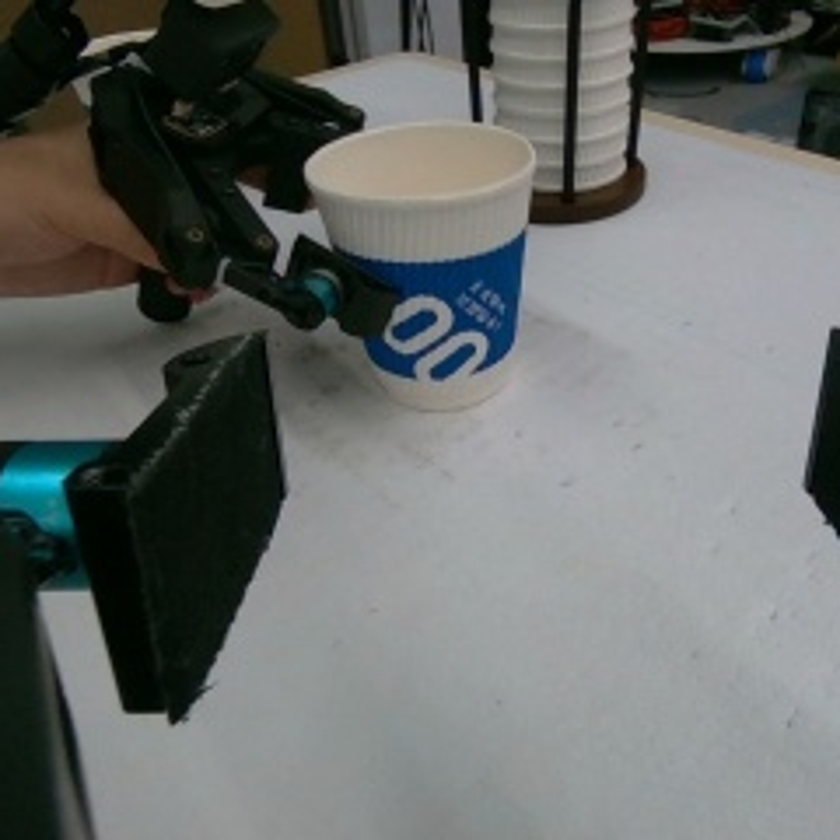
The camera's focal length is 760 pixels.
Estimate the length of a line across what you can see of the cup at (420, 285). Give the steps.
True size ≈ 10.9 cm
Edges: (420, 124), (420, 407)
Size in pixels = 407 − 124 = 283 px
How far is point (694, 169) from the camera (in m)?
0.478
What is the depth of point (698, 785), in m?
0.183
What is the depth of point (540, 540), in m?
0.247
